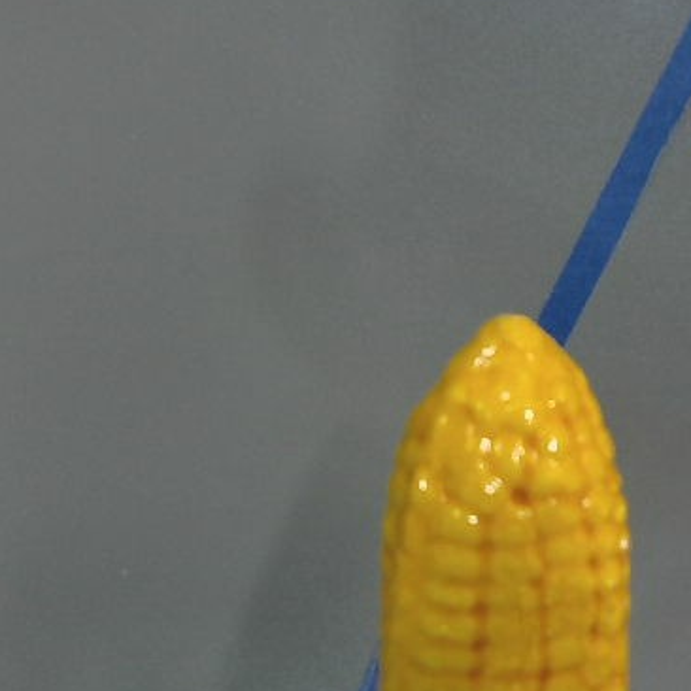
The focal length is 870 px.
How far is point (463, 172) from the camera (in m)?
0.24
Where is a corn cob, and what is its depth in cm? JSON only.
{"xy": [505, 559], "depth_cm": 13.0}
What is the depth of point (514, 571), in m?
0.13
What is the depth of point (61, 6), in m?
0.25
